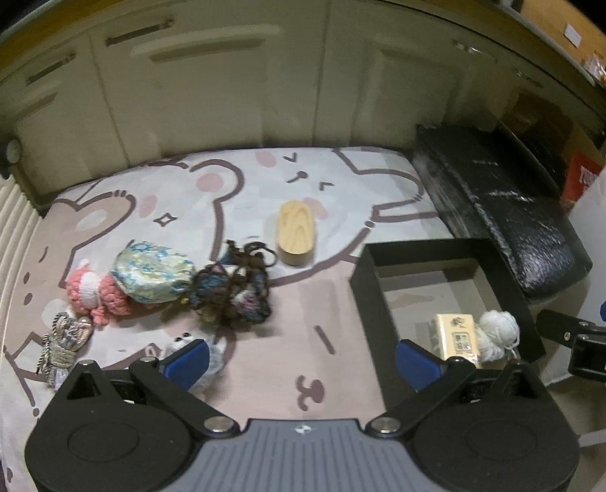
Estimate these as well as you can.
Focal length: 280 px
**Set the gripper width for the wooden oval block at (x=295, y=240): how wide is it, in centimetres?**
4.7

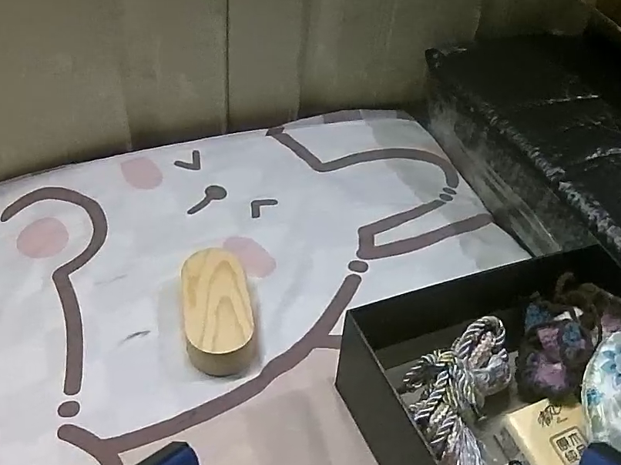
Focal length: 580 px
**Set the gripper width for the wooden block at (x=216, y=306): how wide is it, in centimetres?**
4.5

